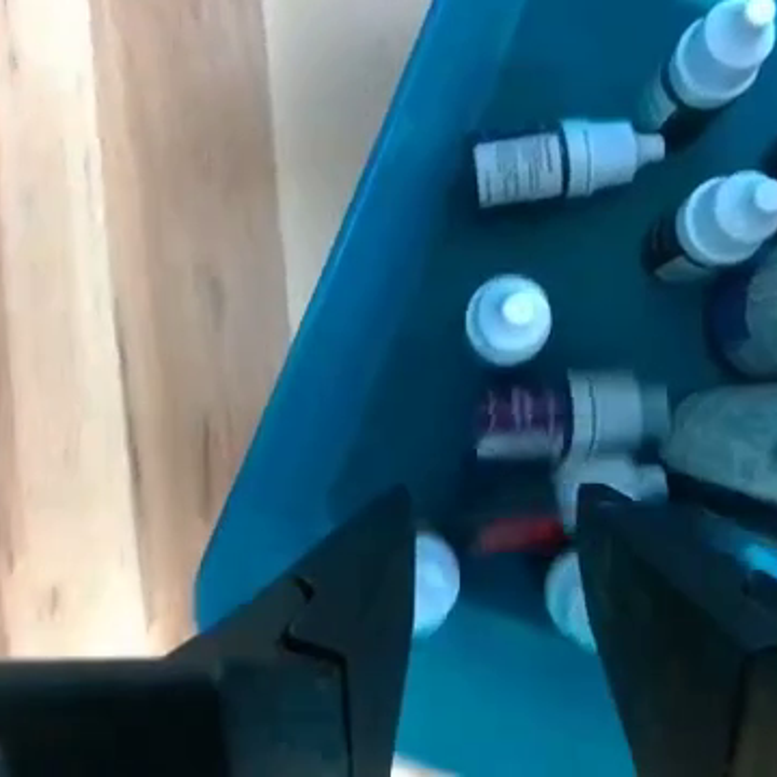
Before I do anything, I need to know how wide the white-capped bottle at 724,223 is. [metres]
~0.018 m

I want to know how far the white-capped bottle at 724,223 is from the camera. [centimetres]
~14.1 cm

